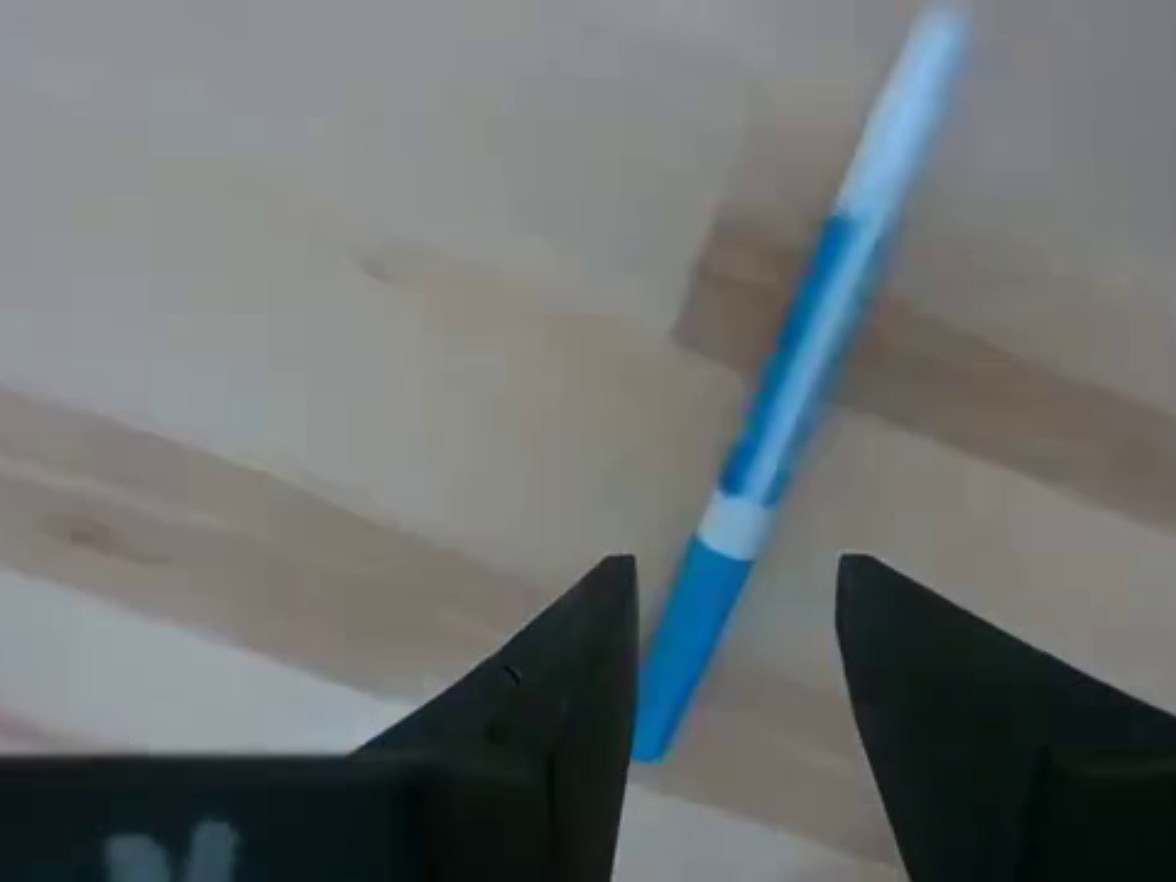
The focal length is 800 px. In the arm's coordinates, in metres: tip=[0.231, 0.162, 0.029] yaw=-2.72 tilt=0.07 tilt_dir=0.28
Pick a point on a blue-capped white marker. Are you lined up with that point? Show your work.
Blue-capped white marker: pixel (907, 113)
Where the gripper would land: (736, 472)
Gap right in the picture ≈ 0.026 m
Gap up in the picture ≈ 0.063 m
Picture right, in the arm's axes = (cos(yaw), sin(yaw)) = (cos(-2.72), sin(-2.72)) = (-0.912, -0.409)
Picture up, in the arm's axes = (-sin(yaw), cos(yaw)) = (0.409, -0.912)
Move = gap right × picture right + gap up × picture up = 0.026 × (-0.912, -0.409) + 0.063 × (0.409, -0.912) = (0.002, -0.068) m
Goal = tip + move = (0.231, 0.162) + (0.002, -0.068) = (0.233, 0.094) m
Length of the move = √(0.002² + (-0.068)²) = 0.068 m
Lined up (within 0.02 m)? 0.068 ≥ 0.02, so no
